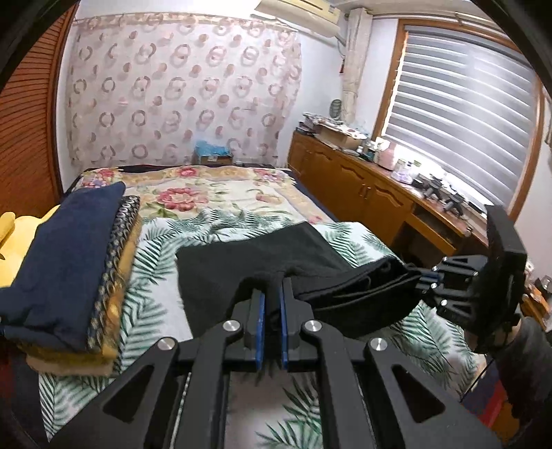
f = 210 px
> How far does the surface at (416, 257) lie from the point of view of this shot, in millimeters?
Somewhere near 1480 mm.
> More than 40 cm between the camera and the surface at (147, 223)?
yes
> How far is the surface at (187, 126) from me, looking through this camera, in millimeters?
Maybe 1656 mm.
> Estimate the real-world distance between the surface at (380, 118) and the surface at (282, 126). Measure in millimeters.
Roughly 1012 mm.
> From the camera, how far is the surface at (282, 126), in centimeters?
About 205.0 cm from the camera.
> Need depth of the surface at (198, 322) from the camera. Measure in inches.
Estimated at 8.9 in.
